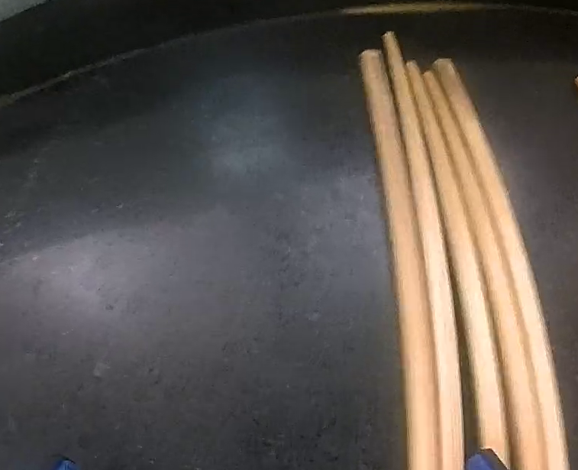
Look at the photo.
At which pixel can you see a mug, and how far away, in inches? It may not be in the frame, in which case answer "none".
none
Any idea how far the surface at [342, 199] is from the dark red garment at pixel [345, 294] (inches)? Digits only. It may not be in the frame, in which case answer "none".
none
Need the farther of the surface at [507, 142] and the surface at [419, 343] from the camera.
surface at [507, 142]
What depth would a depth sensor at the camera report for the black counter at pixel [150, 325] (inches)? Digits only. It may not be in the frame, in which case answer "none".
6.0
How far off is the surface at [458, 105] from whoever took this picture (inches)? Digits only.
7.1
